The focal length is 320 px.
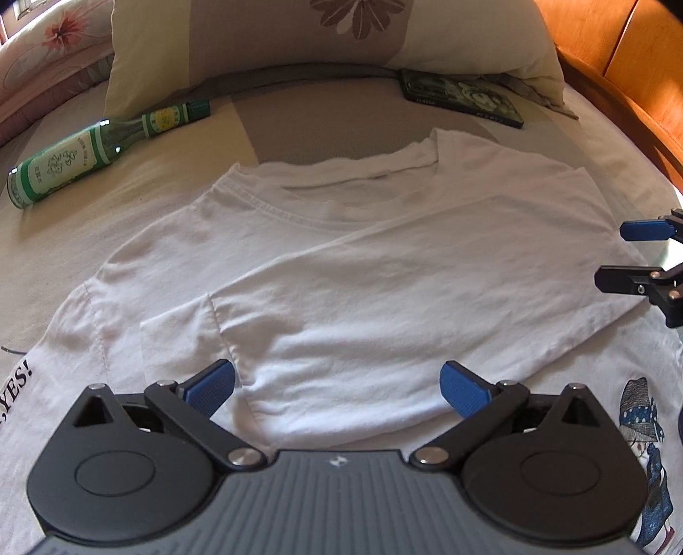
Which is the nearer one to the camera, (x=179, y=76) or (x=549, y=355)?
(x=549, y=355)

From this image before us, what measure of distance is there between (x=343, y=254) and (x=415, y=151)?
0.126 meters

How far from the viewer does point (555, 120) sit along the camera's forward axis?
0.338 m

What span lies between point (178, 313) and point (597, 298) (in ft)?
0.943

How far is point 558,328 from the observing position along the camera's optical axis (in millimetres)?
167

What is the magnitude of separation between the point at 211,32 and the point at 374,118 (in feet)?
0.628

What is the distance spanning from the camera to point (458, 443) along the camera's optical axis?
0.063m

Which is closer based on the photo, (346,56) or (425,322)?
(425,322)

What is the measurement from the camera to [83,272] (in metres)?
0.179

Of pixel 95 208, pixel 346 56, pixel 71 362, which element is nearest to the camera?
pixel 71 362

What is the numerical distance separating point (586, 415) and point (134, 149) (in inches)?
14.77

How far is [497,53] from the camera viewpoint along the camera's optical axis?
29.8 cm

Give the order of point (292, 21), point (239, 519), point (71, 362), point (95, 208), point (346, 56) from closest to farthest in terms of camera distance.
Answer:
1. point (239, 519)
2. point (71, 362)
3. point (95, 208)
4. point (292, 21)
5. point (346, 56)

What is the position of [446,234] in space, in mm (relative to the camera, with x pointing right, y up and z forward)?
(71, 36, 199)

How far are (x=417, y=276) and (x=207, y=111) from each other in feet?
0.853

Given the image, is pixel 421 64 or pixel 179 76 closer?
pixel 179 76

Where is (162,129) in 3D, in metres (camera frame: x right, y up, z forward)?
(-0.174, 0.158, 0.252)

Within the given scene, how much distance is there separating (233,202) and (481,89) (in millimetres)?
352

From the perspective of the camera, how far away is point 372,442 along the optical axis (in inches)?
5.44

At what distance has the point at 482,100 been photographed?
1.028 feet

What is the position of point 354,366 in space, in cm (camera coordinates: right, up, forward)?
(0.8, -3.9, 15.5)

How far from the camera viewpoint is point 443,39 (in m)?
0.279

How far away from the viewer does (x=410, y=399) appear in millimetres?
145
